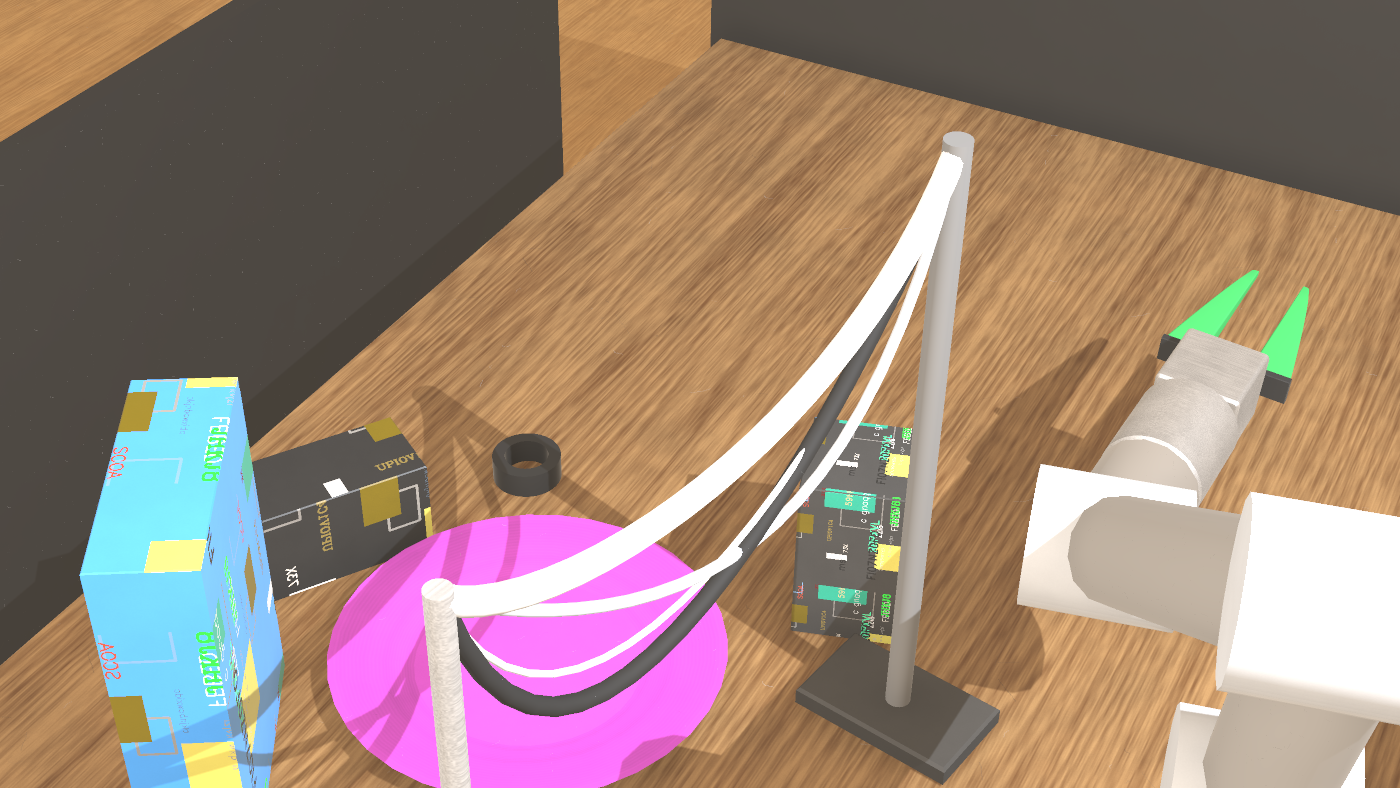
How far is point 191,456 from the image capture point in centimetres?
107.9

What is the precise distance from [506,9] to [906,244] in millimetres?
1100

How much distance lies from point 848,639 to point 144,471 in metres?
0.474

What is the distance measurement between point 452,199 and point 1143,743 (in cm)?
104.0

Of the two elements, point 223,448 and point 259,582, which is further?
point 259,582

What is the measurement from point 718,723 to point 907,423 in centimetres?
34.4

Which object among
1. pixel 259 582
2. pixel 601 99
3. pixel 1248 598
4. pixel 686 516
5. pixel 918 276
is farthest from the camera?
pixel 601 99

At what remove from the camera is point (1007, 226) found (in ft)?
5.643

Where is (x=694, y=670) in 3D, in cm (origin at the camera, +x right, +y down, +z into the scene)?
(-0.4, 17.9, 126.7)

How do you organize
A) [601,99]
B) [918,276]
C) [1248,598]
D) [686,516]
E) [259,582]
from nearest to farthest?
[1248,598] → [686,516] → [918,276] → [259,582] → [601,99]

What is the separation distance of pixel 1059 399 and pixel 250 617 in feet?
2.200

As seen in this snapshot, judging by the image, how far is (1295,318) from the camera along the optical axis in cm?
134.5

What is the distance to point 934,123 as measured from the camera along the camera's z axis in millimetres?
1862

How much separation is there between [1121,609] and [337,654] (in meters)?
0.511

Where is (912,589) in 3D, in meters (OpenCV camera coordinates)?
(0.128, 0.118, 1.179)

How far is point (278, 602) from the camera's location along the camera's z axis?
1.331 m

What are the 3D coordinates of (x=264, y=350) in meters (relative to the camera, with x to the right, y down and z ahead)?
(-0.402, -0.040, 1.804)

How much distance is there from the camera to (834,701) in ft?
4.084

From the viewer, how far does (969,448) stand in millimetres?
1473

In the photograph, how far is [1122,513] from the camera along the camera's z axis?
1.064 meters

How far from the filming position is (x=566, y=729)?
4.059 ft

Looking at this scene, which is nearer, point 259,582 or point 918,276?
point 918,276
